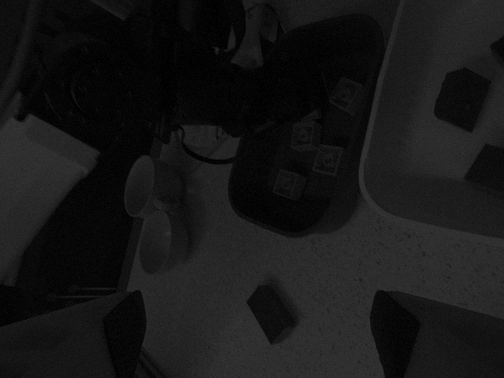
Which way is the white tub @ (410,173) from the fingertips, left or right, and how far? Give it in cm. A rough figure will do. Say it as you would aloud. right fifteen centimetres
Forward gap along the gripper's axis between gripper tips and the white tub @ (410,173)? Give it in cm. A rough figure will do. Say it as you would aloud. twenty-two centimetres
